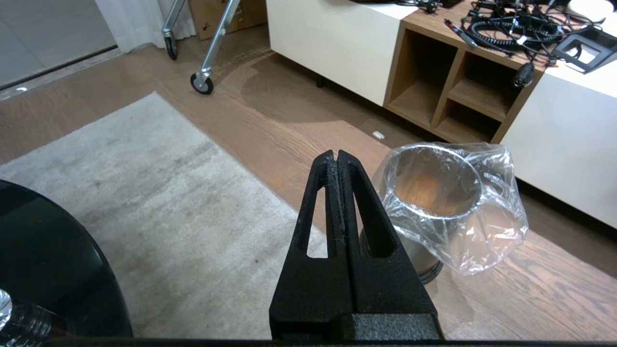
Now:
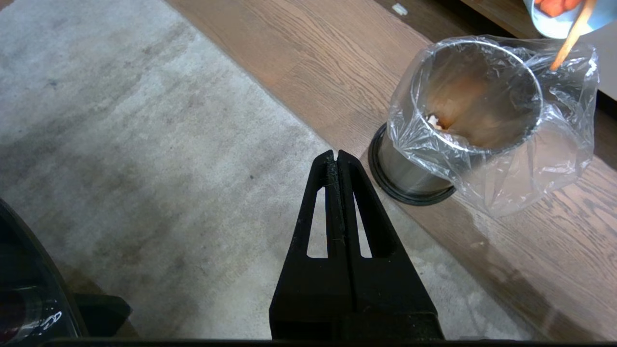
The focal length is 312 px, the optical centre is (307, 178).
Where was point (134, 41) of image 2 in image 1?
[169, 154]
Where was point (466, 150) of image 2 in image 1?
[429, 217]
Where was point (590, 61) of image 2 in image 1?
[505, 155]
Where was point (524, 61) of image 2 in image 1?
[464, 158]
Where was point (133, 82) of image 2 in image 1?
[163, 183]
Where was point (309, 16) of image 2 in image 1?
[309, 139]
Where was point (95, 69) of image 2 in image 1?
[134, 173]
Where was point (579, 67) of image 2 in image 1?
[500, 159]
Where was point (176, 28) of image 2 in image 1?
[204, 146]
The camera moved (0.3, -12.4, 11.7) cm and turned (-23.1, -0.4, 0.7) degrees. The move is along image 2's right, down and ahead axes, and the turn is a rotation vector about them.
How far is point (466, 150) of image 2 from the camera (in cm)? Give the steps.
Same point in image 1: (429, 217)
Lens distortion: small
Corrected for the turn = (429, 217) rotated by (23.1, 0.4, -0.7) degrees = (435, 87)
Disparity in y = 87 - 150 = -63 px
Pixels from centre = 87 - 178 = -91 px
Depth = (focal length * move down - pixels from centre * move ahead) / disparity = (312 * (-12.4) - (-91) * 11.7) / (-63) = (-3868.8 - (-1064.7)) / (-63) = -2804.1 / (-63) = 44.5 cm
